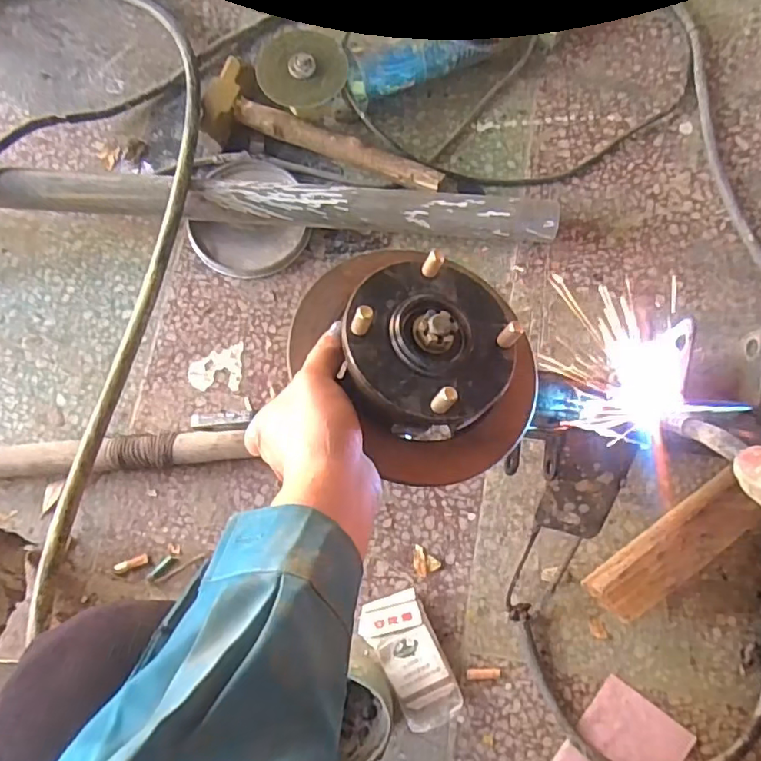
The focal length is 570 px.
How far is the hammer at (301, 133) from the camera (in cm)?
68.9
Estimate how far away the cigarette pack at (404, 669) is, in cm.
56.8
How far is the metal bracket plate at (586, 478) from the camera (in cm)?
51.5
